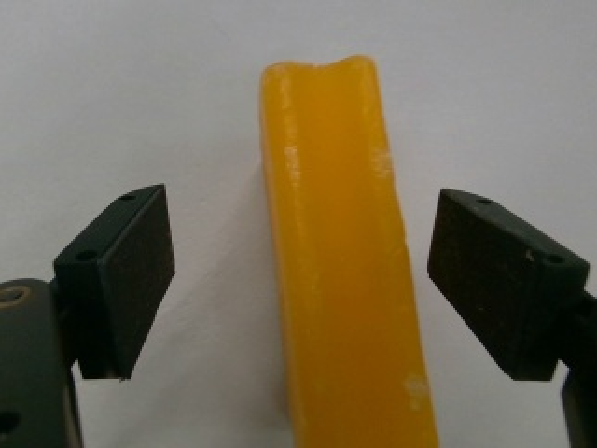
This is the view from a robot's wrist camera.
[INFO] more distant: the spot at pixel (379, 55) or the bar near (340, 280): spot at pixel (379, 55)
